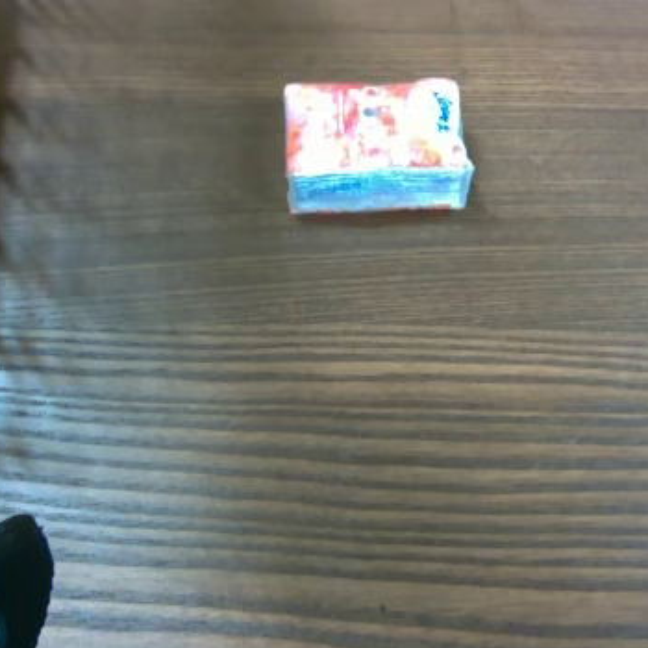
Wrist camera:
[request] How wide does the hand have to open to take the colourful snack packet at [374, 136]?
(A) 6.9 cm (B) 10.3 cm
[reply] A
[request] What's the distance from my viewpoint to the colourful snack packet at [374, 136]?
(A) 9.9 cm (B) 15.4 cm (C) 6.4 cm (D) 23.8 cm
[reply] D
